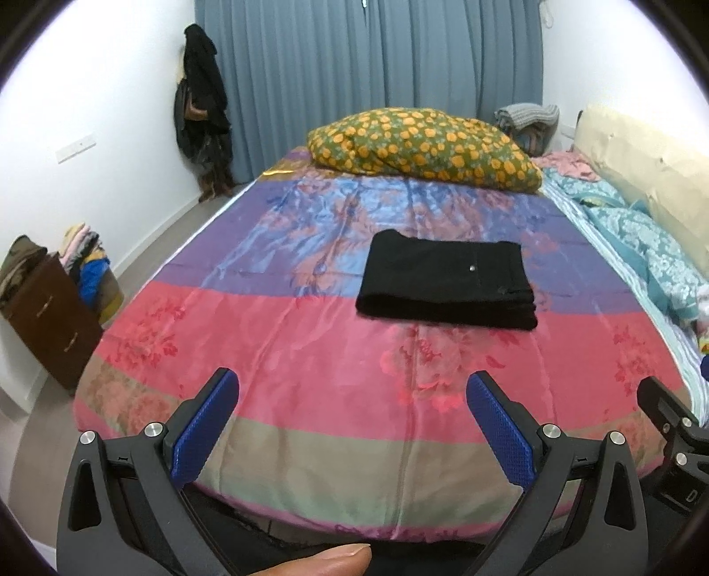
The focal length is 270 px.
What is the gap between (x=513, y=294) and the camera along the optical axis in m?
0.394

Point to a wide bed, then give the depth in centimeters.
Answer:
[309, 398], 32.6 centimeters

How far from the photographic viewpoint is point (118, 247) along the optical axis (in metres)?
1.422

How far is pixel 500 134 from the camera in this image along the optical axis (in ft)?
2.894

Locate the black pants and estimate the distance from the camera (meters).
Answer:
(448, 283), 0.431 meters

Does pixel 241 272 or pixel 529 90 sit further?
pixel 529 90

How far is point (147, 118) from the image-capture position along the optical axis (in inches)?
52.99

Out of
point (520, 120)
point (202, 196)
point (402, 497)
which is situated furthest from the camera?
point (202, 196)

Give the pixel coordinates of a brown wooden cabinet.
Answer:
[48, 319]

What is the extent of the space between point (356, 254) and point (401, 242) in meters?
0.098

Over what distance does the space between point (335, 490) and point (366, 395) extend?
0.127m

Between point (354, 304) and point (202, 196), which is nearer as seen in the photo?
point (354, 304)

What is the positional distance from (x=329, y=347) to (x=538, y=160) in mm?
1766

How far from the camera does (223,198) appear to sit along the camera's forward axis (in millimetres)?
2237

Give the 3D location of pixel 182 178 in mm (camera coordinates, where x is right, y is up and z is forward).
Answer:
(-1527, 1036, 1981)

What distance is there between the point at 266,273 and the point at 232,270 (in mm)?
87

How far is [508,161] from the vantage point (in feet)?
2.724

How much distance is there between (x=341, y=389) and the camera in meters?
0.336

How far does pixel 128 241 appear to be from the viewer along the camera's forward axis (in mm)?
1512

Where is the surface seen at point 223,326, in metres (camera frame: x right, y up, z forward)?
(-0.221, -0.059, 0.435)
